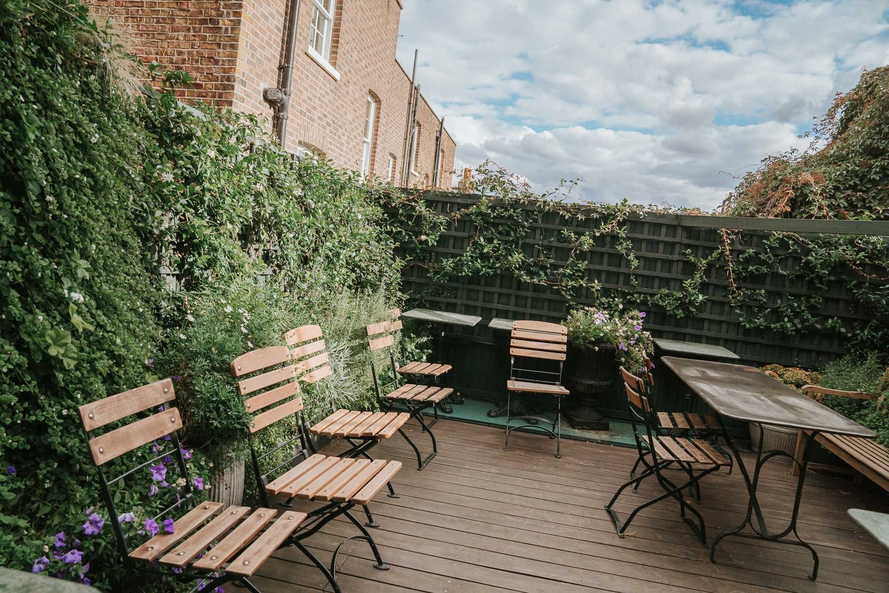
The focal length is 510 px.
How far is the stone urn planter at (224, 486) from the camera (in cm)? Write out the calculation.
Endpoints: (240, 459), (240, 505)
True span: about 25.0 cm
Span in pixels = 505 - 459 = 46 px
Distance = focal length * true span / span in pixels = 510 * 25.0 / 46 = 277.2 cm
